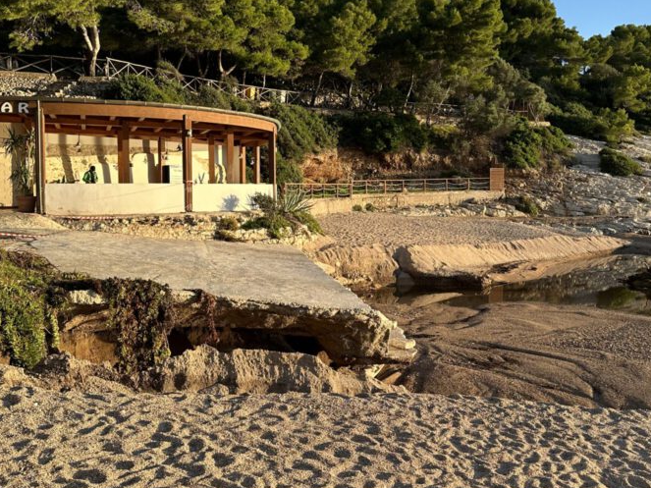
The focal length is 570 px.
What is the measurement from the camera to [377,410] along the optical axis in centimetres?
642

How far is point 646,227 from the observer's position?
31.2 meters

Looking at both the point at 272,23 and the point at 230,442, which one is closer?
the point at 230,442

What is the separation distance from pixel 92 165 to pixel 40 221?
20.6 ft

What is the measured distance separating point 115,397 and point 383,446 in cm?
280

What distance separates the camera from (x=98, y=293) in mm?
8187

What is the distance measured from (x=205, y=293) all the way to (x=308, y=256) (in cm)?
680

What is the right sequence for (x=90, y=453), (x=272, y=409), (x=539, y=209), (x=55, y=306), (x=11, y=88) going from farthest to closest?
1. (x=539, y=209)
2. (x=11, y=88)
3. (x=55, y=306)
4. (x=272, y=409)
5. (x=90, y=453)

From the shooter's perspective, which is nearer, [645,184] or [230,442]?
[230,442]

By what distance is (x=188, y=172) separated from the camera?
54.1ft

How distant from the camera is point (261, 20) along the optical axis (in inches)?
1455

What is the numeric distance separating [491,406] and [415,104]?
39.0 metres

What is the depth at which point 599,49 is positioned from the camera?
62.0 metres

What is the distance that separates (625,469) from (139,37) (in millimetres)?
36559

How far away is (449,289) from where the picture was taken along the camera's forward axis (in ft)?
57.7

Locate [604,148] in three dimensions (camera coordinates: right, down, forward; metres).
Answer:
(22.23, -7.58, 43.17)

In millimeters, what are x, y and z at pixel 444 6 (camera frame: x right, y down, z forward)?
(9158, -18281, 42428)

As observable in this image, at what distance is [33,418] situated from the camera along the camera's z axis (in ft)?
17.5

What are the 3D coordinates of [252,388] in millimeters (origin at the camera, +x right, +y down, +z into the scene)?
(-873, 1780, 7330)

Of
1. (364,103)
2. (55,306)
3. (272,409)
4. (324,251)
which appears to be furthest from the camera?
(364,103)

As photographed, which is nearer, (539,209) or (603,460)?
(603,460)

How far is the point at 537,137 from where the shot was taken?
134 ft

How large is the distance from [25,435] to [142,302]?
3.33 meters
